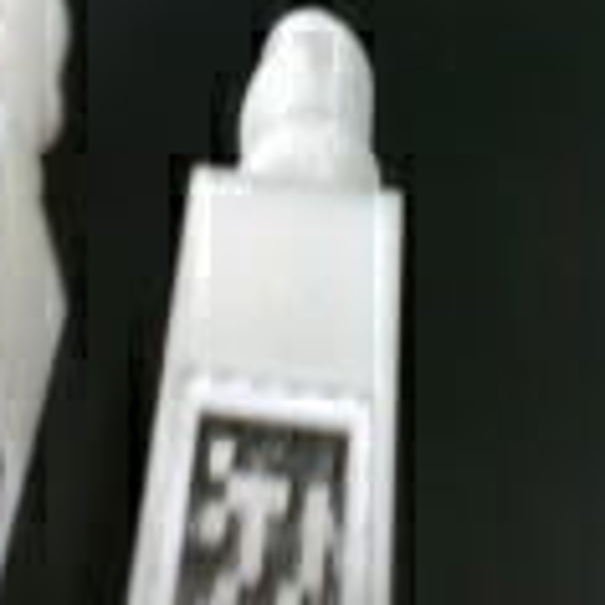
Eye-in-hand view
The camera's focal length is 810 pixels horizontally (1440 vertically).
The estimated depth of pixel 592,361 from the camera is 14 cm.
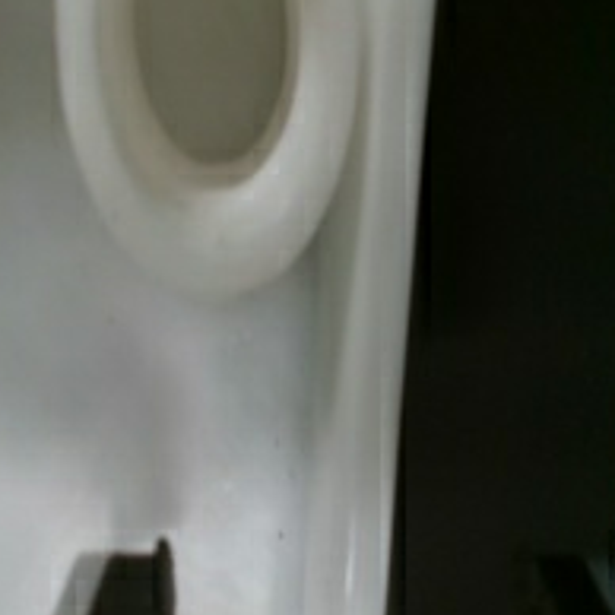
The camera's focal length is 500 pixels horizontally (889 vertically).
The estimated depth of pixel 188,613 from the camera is 11 cm.
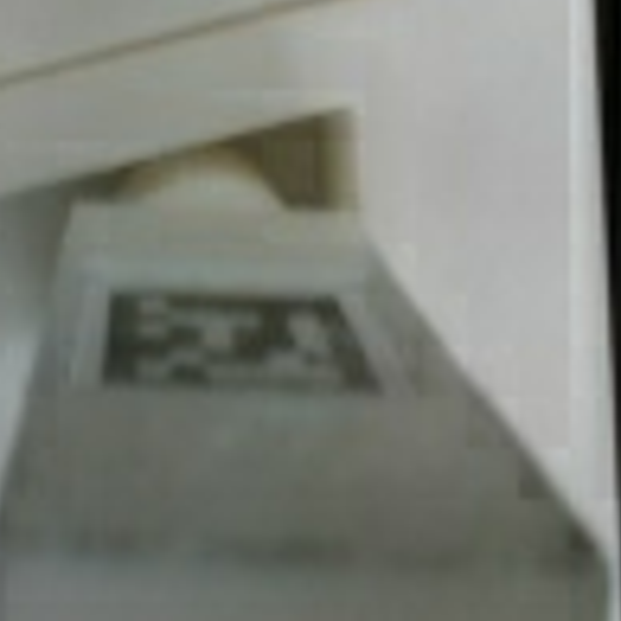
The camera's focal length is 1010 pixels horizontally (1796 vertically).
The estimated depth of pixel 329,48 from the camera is 11 cm.
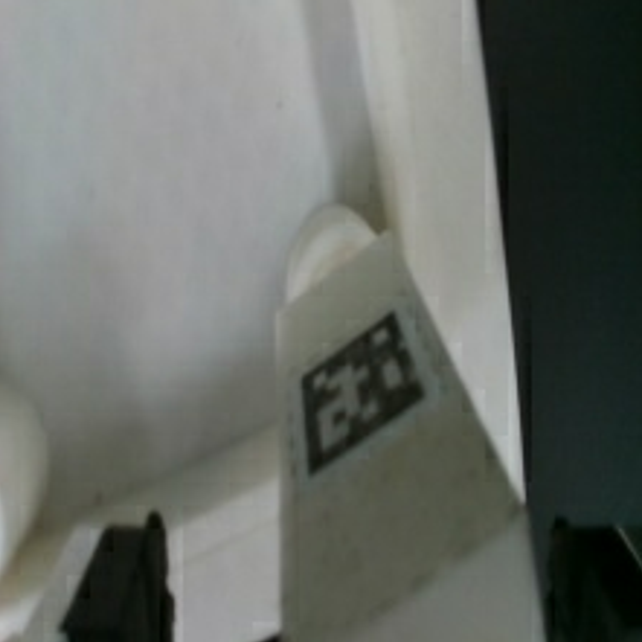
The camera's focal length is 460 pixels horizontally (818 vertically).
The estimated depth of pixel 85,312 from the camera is 15 cm.
